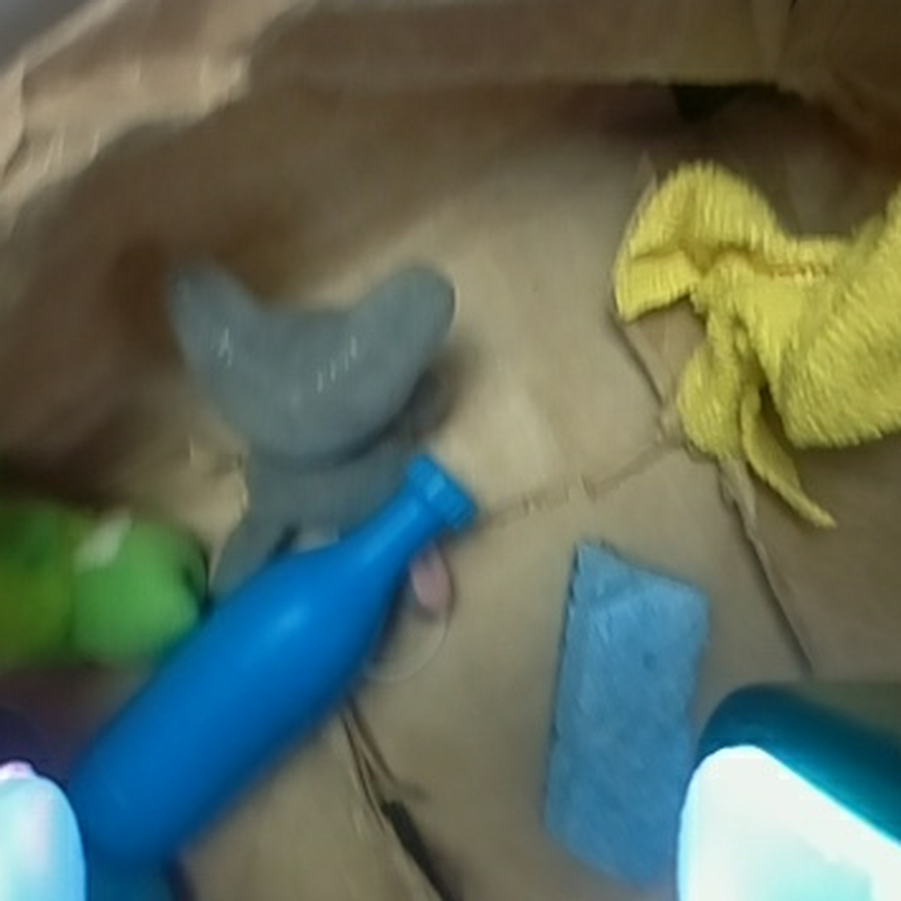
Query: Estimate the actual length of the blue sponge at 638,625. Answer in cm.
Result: My estimate is 6.6 centimeters.
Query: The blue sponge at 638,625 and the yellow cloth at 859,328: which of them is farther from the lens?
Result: The blue sponge.
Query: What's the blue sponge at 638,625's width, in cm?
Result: Somewhere near 2.8 centimeters.
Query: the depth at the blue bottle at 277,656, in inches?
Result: 6.8 inches from the camera.
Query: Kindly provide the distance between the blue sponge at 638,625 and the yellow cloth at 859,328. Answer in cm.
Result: Roughly 7.6 centimeters in a straight line.
